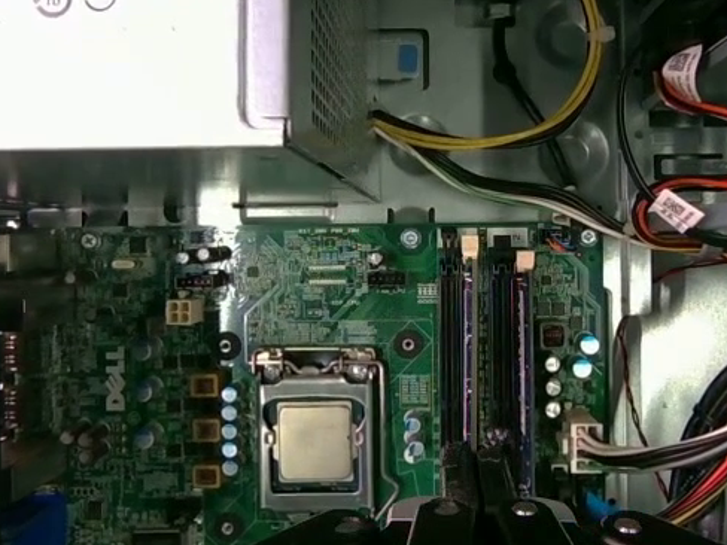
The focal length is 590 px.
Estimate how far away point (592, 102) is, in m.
0.252
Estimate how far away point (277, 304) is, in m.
0.242
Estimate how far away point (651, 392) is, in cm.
25.5
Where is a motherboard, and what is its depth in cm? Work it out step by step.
Position in the image: (242, 381)
Endpoints: (37, 408), (604, 398)
Span in the image = sqrt((604 - 37)^2 + (408 - 398)^2) = 567 px
True span ≈ 23.4 cm
Depth = focal length * true span / span in the image = 590 * 23.4 / 567 = 24.3 cm
